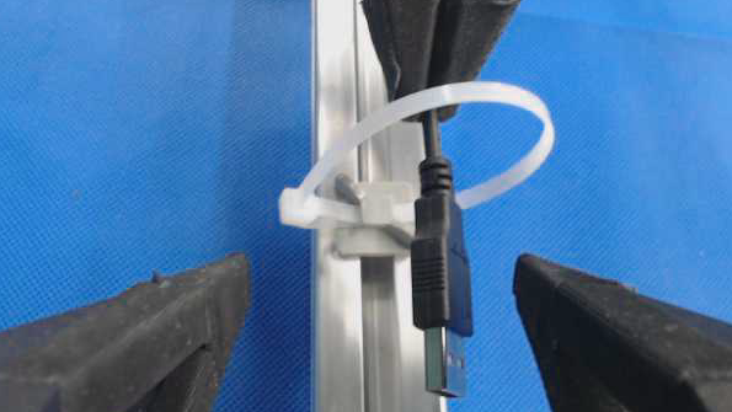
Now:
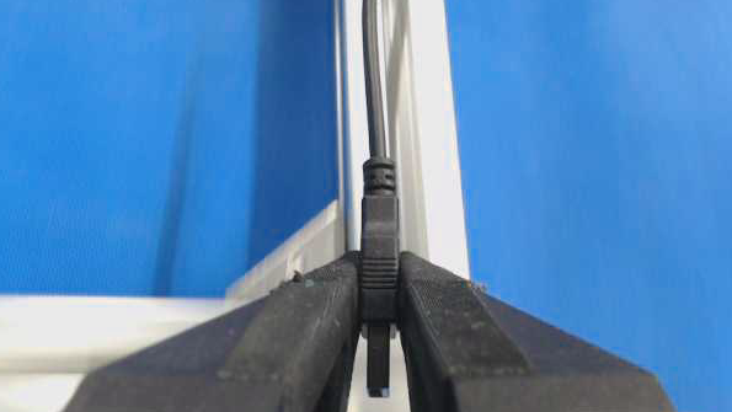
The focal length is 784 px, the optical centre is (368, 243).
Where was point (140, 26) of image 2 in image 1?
hidden
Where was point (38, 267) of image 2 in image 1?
out of view
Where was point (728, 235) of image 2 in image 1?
out of view
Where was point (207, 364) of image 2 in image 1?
on the gripper
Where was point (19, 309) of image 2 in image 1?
out of view
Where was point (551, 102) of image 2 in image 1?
out of view
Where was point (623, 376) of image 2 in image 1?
on the gripper
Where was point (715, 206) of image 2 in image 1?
out of view
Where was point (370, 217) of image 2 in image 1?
moved
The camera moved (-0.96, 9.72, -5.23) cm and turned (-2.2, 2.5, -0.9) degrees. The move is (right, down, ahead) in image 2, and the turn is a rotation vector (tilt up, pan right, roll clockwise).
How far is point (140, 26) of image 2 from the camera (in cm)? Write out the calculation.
Same point in image 1: hidden, so can't triangulate
Depth by eye ~ 24.2 cm
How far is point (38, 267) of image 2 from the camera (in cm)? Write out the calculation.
Same point in image 1: out of view, so can't triangulate
Depth by eye ~ 20.5 cm
